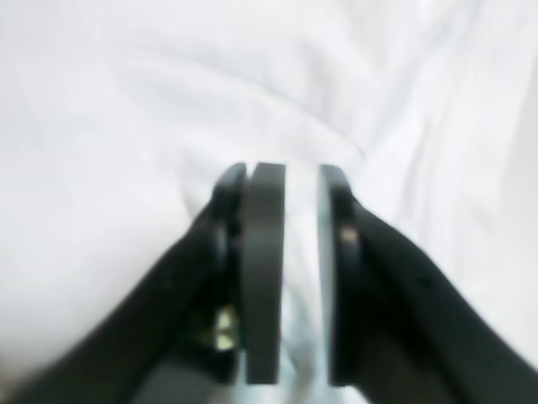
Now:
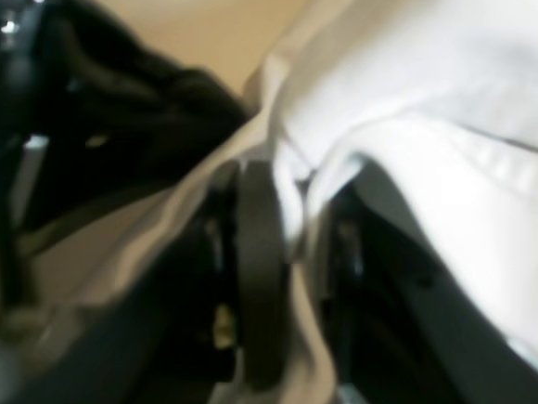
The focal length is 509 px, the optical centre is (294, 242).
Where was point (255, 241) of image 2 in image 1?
moved
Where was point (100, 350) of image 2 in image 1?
on the gripper
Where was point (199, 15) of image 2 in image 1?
out of view
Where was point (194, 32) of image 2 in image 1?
out of view
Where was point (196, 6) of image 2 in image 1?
out of view
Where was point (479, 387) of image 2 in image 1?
on the gripper
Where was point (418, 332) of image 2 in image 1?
on the gripper
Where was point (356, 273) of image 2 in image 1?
on the gripper
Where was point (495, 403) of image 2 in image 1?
on the gripper
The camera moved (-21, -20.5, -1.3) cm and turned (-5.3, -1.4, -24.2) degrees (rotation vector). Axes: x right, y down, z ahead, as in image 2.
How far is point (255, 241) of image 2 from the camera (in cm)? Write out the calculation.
Same point in image 1: it moved, so can't triangulate
Depth ≈ 9.6 cm
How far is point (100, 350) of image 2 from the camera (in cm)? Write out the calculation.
Same point in image 1: it moves with the camera, so can't triangulate
Depth ≈ 6.8 cm
